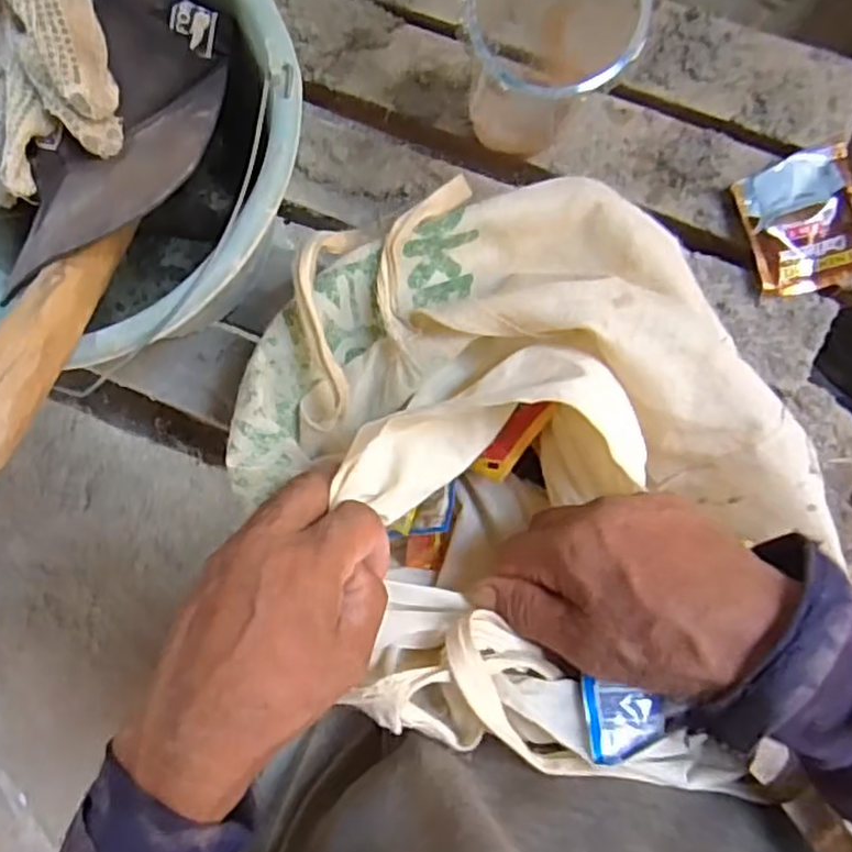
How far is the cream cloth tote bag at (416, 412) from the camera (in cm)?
37.4
